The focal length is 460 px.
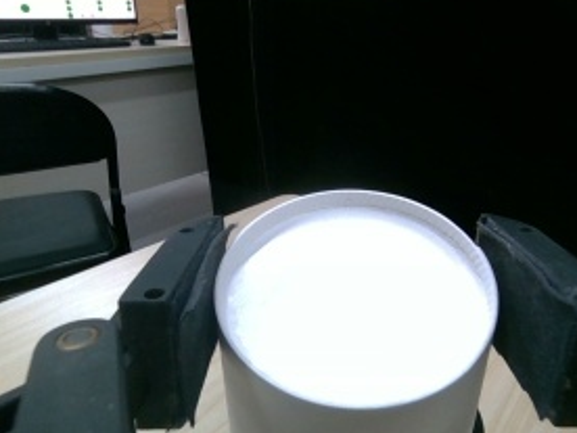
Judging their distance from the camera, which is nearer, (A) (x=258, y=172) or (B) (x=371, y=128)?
(B) (x=371, y=128)

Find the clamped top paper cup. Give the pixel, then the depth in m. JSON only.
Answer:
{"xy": [356, 325], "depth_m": 0.083}

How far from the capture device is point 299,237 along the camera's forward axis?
0.345ft

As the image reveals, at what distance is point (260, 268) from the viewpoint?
0.312 ft

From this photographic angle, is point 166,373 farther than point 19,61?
No

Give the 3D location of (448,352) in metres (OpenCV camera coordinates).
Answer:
(0.028, 0.024, 0.077)

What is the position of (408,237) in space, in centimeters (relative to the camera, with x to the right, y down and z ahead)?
(2.7, 0.5, 10.2)

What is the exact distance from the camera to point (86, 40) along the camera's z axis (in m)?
1.54

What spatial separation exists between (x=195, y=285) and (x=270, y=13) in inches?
56.25

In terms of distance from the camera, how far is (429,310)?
0.09 meters

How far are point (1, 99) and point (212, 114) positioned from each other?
71.0 cm

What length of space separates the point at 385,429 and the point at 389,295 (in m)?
0.03

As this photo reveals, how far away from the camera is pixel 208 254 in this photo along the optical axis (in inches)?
3.59

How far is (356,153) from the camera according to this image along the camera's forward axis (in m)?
1.30

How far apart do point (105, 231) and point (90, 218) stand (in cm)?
6.3

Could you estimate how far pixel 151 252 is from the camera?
494mm

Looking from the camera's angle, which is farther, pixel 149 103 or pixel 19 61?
pixel 149 103

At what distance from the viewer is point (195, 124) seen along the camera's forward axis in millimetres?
1716
